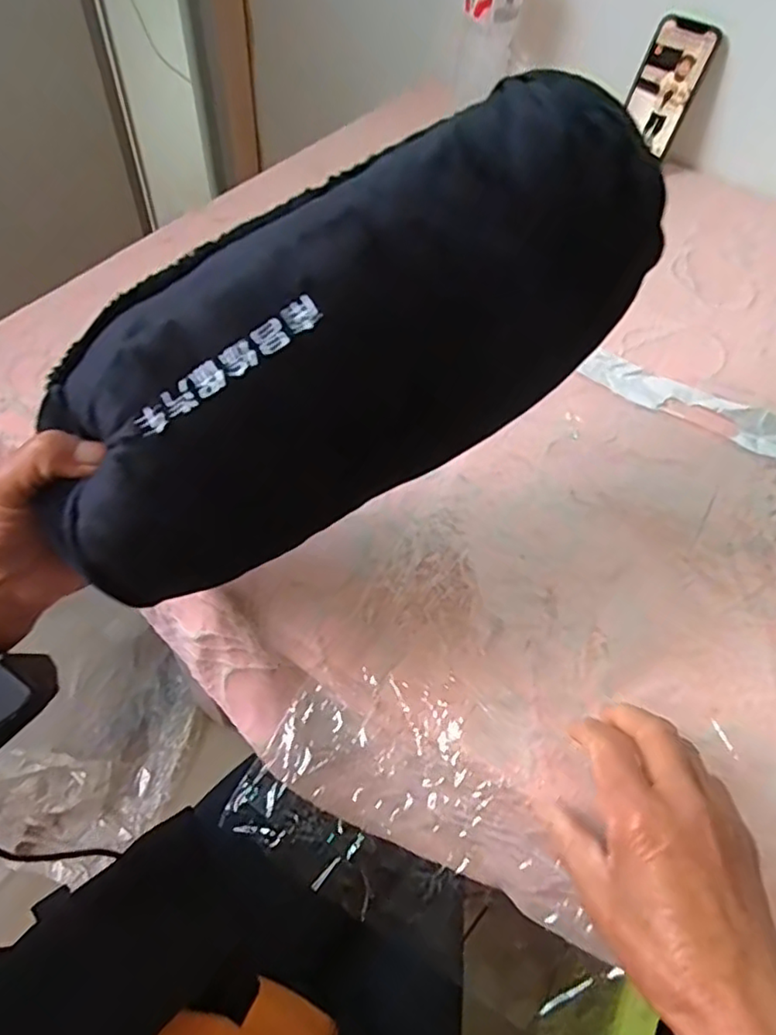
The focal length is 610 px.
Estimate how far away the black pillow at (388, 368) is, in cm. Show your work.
Endpoints: (38, 516), (659, 167)
Actual span ~ 33.6 cm
Apparent span = sqrt((659 - 38)**2 + (516 - 167)**2) = 712 px
Distance = focal length * actual span / apparent span = 610 * 33.6 / 712 = 28.8 cm
